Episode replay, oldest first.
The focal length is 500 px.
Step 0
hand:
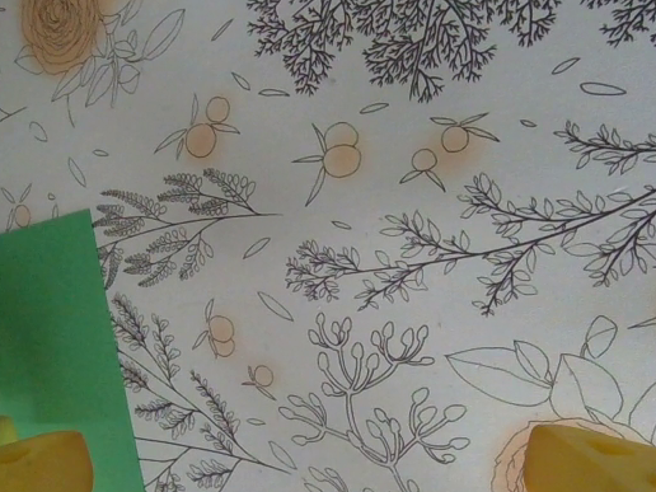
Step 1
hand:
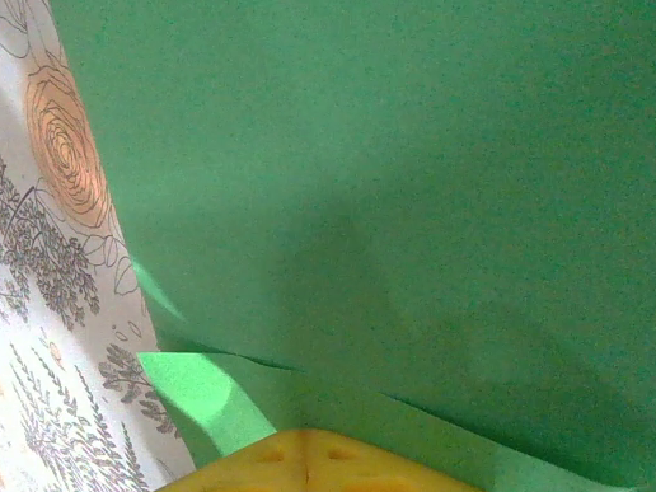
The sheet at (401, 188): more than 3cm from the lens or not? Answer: Yes.
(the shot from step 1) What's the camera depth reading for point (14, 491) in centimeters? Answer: It's 35.5cm away.
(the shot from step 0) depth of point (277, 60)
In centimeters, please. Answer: It's 14.4cm away.
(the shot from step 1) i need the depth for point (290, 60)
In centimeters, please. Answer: Somewhere near 6.7cm.
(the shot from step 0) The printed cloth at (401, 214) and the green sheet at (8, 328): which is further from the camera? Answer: It's the green sheet.
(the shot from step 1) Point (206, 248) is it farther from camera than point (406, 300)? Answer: Yes.
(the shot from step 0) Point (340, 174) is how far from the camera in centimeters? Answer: Roughly 14.0cm from the viewpoint.
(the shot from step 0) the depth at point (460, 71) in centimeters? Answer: I'd estimate 12.6cm.
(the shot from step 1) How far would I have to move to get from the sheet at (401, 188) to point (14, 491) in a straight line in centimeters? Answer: About 42.9cm.
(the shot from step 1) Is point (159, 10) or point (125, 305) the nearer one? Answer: Point (159, 10), by the look of it.
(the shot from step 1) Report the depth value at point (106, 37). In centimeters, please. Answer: 9.1cm, roughly.
